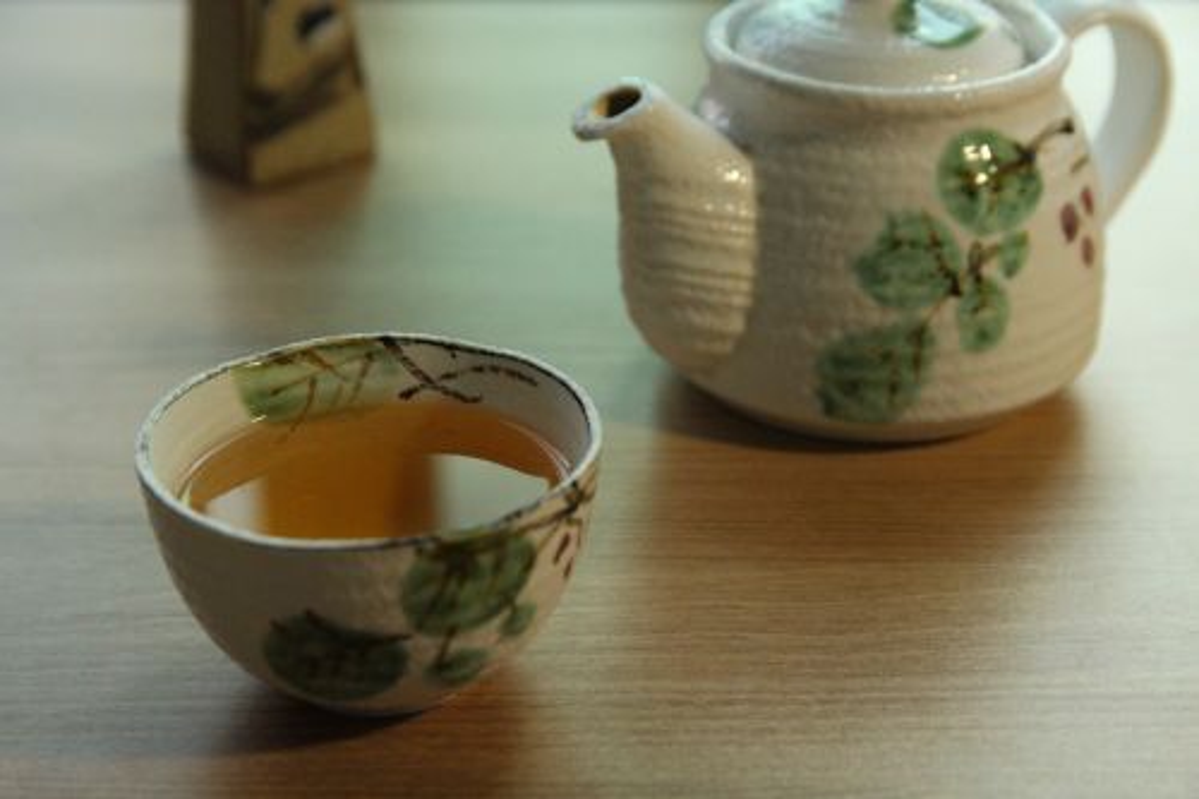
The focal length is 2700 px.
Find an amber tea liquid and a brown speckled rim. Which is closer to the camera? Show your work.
Amber tea liquid: at (372, 471), depth ≈ 57.7 cm
Brown speckled rim: at (375, 543), depth ≈ 50.7 cm
Depths: 50.7 < 57.7
Answer: brown speckled rim
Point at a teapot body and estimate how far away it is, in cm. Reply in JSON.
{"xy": [910, 260], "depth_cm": 63.7}
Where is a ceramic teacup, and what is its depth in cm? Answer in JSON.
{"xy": [372, 584], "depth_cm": 51.1}
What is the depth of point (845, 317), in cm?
64.0
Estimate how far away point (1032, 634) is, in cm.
59.2
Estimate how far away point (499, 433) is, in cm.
57.9
